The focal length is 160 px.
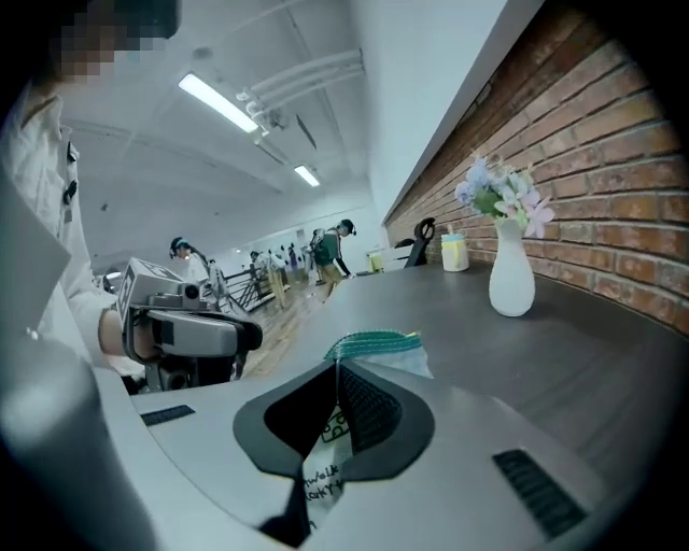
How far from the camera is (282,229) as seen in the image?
202.06 inches

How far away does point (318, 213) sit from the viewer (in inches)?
192.89

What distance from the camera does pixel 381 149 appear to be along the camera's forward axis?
1659mm

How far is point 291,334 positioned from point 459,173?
2.485 metres

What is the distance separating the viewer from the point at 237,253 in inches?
190.51

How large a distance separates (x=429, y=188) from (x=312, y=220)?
4350 millimetres

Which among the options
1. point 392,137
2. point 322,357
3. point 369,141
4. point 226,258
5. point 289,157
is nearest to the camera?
point 322,357

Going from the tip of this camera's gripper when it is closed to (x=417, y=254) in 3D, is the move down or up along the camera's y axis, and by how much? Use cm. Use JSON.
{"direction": "up", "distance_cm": 23.9}

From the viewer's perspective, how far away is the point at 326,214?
15.938ft

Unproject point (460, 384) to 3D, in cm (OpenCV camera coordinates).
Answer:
(16.1, 13.8, 16.8)

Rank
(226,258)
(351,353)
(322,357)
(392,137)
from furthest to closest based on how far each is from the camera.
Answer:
(226,258) → (392,137) → (322,357) → (351,353)

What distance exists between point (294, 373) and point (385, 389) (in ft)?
0.873

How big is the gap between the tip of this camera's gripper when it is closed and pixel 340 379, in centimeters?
1.6

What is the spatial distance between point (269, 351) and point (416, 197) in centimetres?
244.8

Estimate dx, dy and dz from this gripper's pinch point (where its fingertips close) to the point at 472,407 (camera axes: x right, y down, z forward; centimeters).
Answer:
(16.5, 9.6, 2.7)

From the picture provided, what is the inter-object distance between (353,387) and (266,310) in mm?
4182

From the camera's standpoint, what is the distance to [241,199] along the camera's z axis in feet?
14.572

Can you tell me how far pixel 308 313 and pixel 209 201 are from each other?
431.4 centimetres

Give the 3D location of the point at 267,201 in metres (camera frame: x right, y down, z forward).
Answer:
(-2.421, -2.696, 4.873)

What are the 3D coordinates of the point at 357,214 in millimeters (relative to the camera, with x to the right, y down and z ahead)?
(539, -2035, 4678)

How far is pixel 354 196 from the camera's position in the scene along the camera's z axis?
460.2 cm

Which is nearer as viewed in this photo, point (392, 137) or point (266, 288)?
point (392, 137)

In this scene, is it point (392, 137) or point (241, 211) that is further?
point (241, 211)

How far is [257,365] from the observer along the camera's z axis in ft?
5.368

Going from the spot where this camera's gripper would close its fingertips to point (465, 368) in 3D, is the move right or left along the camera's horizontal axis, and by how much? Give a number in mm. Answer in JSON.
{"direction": "right", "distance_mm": 193}

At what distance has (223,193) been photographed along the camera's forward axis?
3.624m

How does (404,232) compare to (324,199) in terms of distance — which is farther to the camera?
(324,199)
